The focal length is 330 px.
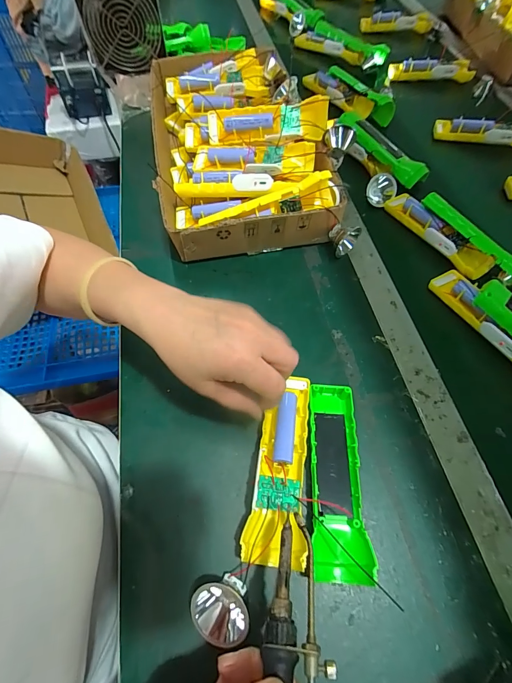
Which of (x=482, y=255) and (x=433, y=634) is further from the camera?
(x=482, y=255)

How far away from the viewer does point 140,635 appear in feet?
0.835

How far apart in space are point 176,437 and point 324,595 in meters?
0.182

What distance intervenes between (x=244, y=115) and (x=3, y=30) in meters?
1.649

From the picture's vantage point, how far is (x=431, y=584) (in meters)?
0.271

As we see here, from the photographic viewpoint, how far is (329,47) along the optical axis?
707 millimetres

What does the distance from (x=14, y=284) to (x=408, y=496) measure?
376mm

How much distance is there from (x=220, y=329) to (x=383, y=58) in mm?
789

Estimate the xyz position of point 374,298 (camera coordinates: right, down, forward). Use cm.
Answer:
(14.6, -5.3, 40.8)

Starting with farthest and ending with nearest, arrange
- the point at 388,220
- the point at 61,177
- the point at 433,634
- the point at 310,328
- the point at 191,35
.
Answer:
1. the point at 61,177
2. the point at 191,35
3. the point at 388,220
4. the point at 310,328
5. the point at 433,634

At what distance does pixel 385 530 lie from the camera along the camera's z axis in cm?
29.0

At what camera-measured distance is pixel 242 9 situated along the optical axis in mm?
896

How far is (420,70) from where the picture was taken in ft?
2.206

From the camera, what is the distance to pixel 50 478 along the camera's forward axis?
20.4 cm

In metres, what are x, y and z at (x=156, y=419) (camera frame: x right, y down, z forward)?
(-0.099, 0.078, 0.332)

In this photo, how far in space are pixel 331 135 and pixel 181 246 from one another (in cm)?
25.0

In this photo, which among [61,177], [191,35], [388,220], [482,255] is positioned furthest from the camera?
[61,177]

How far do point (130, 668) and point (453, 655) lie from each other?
241 millimetres

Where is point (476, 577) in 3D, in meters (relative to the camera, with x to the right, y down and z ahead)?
(0.182, 0.195, 0.274)

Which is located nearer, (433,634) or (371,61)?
(433,634)

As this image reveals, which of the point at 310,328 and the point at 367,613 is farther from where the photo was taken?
the point at 310,328

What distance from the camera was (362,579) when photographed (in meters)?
0.262

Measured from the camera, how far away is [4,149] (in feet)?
2.341
